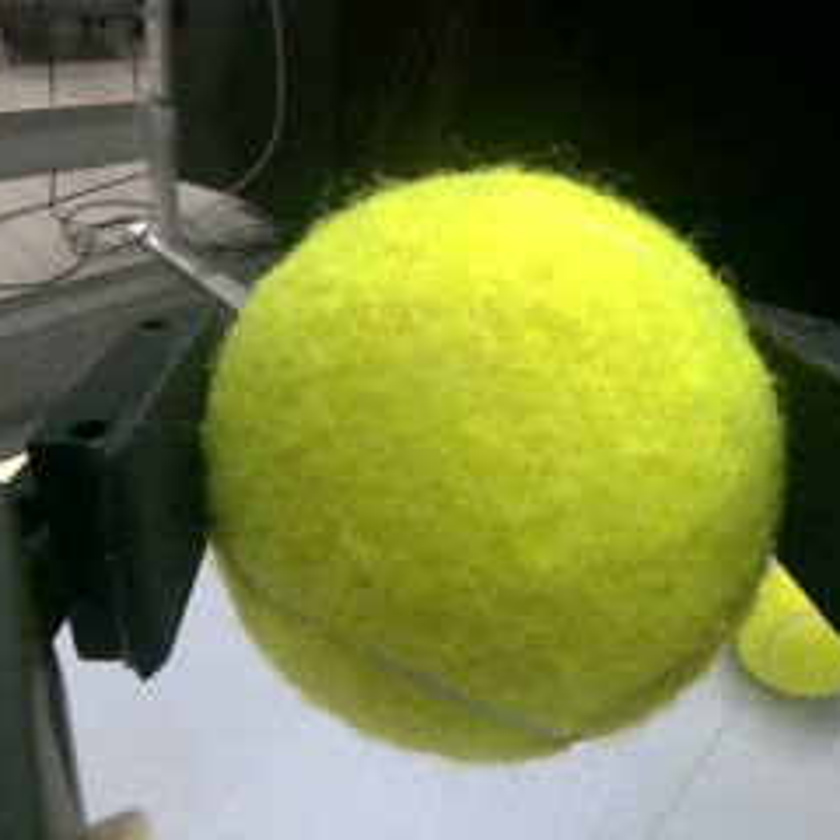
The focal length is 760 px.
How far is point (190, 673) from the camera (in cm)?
34.8
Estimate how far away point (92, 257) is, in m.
2.006
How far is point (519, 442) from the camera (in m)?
0.076
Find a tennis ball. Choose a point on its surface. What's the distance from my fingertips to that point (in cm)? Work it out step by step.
Where the fingertips would meet: pixel (459, 387), depth ≈ 10.8 cm
Tennis ball: pixel (491, 428), depth ≈ 7.6 cm
Ahead = object depth − fingertip depth = 7.6 − 10.8 = -3.2 cm
Right of the fingertips ≈ 0.2 cm
Down from the fingertips ≈ 0.5 cm
Total distance = √(ahead² + right² + down²) = √((-3.2)² + 0.2² + 0.5²) = 3.2 cm
